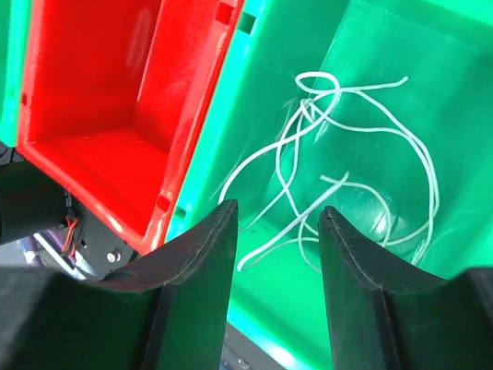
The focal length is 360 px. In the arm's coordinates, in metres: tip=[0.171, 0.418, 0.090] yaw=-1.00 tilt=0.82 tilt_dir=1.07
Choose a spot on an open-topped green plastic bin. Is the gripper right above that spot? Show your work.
Open-topped green plastic bin: at (479, 35)
Spot straight below the gripper: (332, 182)
Error right in the picture ≈ 0.068 m
Error up in the picture ≈ 0.073 m
Picture right, in the arm's axes = (cos(yaw), sin(yaw)) = (cos(-1.00), sin(-1.00)) = (0.540, -0.841)
Picture up, in the arm's axes = (-sin(yaw), cos(yaw)) = (0.841, 0.540)
Move = error right × picture right + error up × picture up = 0.068 × (0.540, -0.841) + 0.073 × (0.841, 0.540) = (0.098, -0.018) m
New position = tip + move = (0.171, 0.418) + (0.098, -0.018) = (0.269, 0.400) m
Distance to move = √(0.098² + (-0.018)²) = 0.100 m
Lined up (within 0.02 m)? 0.100 ≥ 0.02, so no
